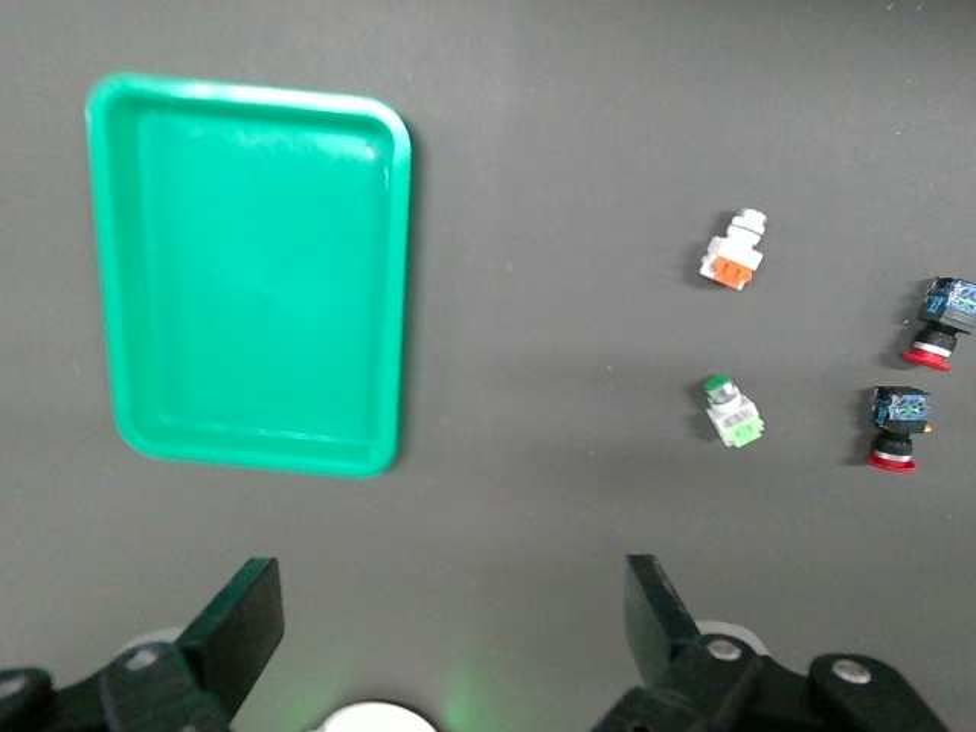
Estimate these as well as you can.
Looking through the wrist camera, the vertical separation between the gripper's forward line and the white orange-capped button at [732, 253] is thirteen centimetres up.
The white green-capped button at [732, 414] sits forty-three centimetres from the gripper's fingertips.
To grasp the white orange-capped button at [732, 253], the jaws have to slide right.
